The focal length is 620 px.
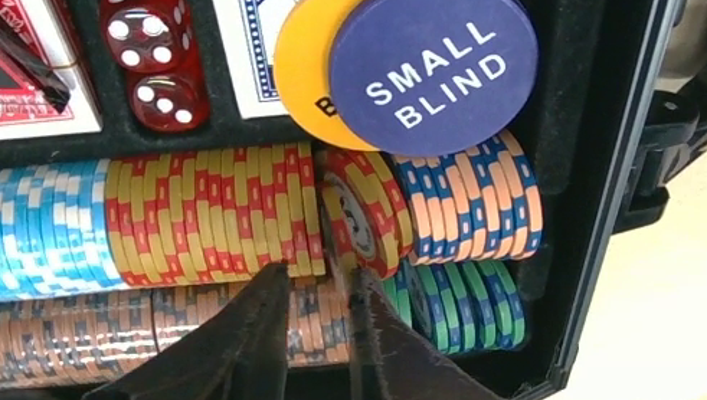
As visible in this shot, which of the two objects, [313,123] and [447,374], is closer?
[447,374]

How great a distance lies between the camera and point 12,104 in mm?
142

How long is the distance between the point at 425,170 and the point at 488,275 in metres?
0.048

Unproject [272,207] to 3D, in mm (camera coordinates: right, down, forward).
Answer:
(-20, 2, 156)

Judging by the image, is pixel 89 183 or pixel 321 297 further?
pixel 321 297

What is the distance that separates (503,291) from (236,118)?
0.093m

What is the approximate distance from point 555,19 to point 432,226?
59 mm

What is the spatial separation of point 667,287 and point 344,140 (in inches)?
6.78

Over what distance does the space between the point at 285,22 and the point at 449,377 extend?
0.084 m

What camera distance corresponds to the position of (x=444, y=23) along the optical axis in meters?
0.129

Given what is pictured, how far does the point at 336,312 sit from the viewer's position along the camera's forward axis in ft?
0.613

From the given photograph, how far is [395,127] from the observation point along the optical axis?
148 mm

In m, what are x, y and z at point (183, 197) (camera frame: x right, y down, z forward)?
(-0.043, -0.001, 0.156)

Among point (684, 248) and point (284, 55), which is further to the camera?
point (684, 248)

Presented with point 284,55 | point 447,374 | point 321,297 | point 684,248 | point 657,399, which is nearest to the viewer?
point 447,374

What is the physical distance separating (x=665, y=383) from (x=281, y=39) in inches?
10.86

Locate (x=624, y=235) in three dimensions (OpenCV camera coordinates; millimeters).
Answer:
(101, 13, 231)

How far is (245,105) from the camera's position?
152 mm

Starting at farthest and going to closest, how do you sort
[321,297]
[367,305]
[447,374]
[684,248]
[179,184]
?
[684,248] → [321,297] → [179,184] → [367,305] → [447,374]

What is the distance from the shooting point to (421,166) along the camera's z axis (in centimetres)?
15.6

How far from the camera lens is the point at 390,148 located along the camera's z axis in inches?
5.99

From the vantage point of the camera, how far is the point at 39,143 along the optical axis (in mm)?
159

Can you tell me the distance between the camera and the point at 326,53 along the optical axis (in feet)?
0.450
